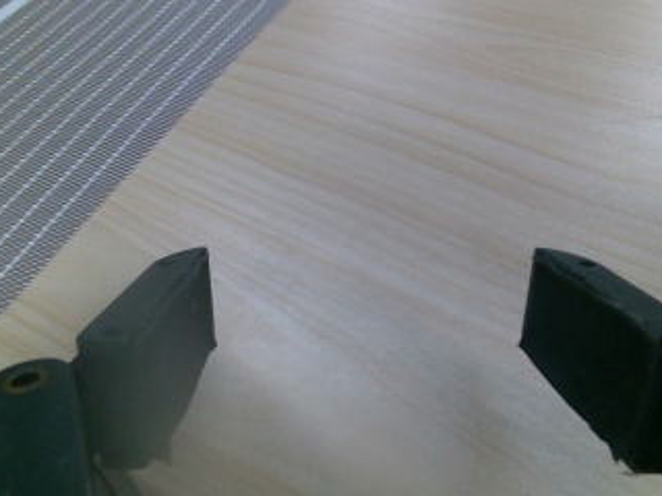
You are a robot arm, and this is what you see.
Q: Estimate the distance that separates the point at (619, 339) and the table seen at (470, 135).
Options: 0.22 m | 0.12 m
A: 0.12 m
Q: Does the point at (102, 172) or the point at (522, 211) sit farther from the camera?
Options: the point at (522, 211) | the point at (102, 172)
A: the point at (102, 172)
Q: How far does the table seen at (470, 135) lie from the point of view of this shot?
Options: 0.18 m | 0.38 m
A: 0.18 m
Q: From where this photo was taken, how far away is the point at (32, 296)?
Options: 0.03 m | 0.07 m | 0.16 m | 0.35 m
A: 0.16 m
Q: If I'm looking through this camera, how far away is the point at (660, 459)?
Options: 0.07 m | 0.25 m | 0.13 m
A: 0.07 m
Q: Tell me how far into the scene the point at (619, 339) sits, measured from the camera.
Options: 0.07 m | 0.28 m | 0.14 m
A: 0.07 m
